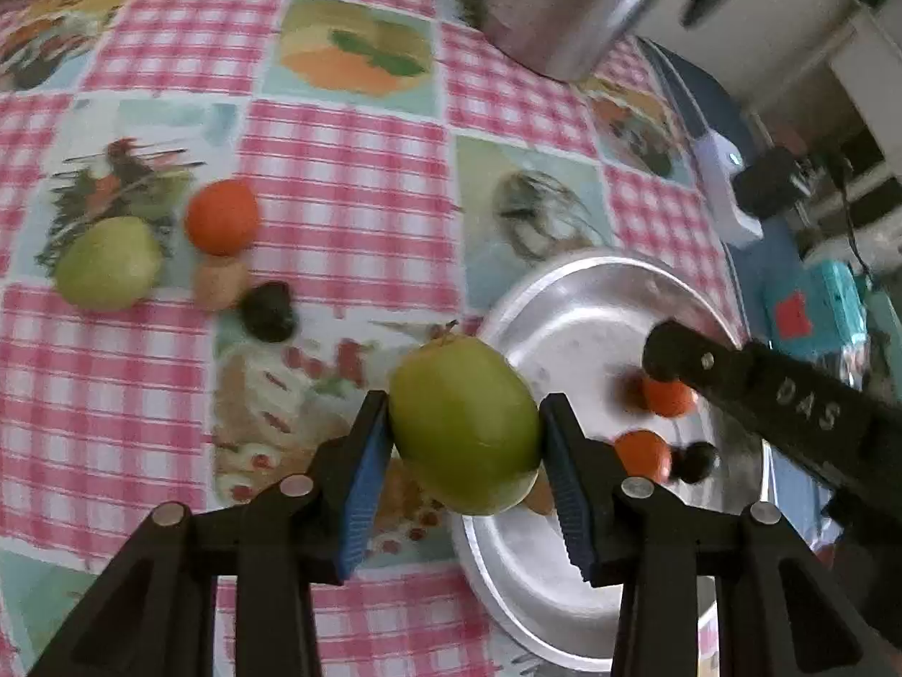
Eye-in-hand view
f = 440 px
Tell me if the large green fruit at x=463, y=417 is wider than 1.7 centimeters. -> Yes
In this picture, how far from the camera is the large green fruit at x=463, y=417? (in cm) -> 9.8
